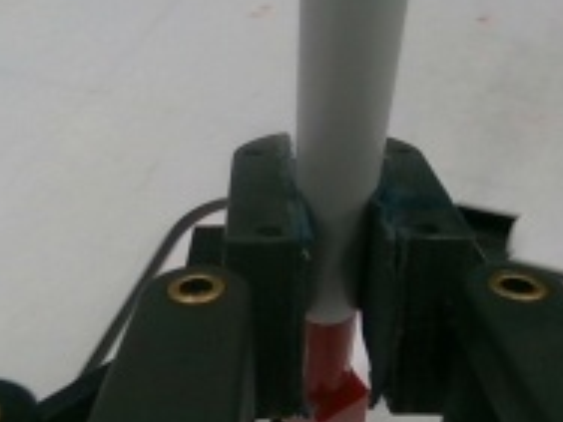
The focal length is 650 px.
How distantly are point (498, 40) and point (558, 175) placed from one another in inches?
2.71

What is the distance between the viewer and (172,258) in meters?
0.163

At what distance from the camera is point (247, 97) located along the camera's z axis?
21.1 cm

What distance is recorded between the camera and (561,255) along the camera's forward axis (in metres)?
0.163

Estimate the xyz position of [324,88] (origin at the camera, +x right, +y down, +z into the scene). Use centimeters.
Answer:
(0.5, -1.5, 7.9)

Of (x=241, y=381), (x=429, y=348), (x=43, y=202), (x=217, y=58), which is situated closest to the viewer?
(x=241, y=381)

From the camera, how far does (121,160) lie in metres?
0.191

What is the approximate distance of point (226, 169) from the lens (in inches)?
7.37

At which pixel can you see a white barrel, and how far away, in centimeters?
[357,100], 8.0 centimeters

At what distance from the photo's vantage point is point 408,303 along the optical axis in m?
0.081

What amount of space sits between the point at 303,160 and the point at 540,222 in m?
0.105

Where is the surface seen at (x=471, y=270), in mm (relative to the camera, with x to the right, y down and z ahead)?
(23, 7, 78)

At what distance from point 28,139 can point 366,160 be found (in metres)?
0.142

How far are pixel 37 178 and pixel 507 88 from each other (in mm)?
148

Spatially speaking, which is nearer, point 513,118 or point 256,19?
point 513,118

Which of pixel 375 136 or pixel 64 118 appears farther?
pixel 64 118

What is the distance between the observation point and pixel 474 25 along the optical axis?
237 mm

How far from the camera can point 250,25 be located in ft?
0.786
